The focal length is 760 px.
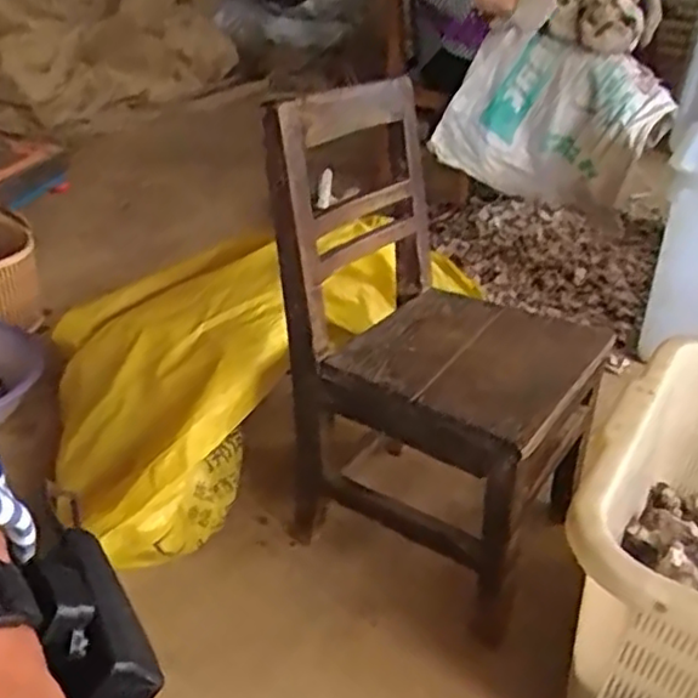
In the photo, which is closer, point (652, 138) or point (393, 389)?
point (393, 389)

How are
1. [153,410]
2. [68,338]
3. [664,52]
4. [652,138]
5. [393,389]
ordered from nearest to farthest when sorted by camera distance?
1. [393,389]
2. [153,410]
3. [68,338]
4. [652,138]
5. [664,52]

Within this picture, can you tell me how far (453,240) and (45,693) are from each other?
1443mm

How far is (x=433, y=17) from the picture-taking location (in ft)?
5.55

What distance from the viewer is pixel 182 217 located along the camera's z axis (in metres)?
1.87

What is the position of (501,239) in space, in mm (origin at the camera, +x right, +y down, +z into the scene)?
(318, -227, 1581)

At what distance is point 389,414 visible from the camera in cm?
74.9

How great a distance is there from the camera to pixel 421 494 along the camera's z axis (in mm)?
973

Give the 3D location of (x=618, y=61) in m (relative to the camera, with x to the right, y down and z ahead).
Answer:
(0.545, -0.581, 1.532)

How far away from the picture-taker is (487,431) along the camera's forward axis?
68.1 centimetres

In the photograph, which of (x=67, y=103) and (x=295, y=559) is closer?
(x=295, y=559)

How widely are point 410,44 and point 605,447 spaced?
134.4 centimetres

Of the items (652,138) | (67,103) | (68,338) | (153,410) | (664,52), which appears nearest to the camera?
(153,410)

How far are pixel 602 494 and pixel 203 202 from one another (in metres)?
1.58

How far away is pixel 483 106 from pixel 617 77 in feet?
0.91

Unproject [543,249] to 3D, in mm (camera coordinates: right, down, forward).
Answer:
(398, -204, 1556)

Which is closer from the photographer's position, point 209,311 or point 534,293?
point 209,311

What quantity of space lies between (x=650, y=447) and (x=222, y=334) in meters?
0.51

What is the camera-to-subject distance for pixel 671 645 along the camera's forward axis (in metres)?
0.56

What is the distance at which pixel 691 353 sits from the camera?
87.0 centimetres

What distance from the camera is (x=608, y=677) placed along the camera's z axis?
625 mm

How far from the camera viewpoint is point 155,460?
80.4 centimetres

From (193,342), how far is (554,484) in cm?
47.7
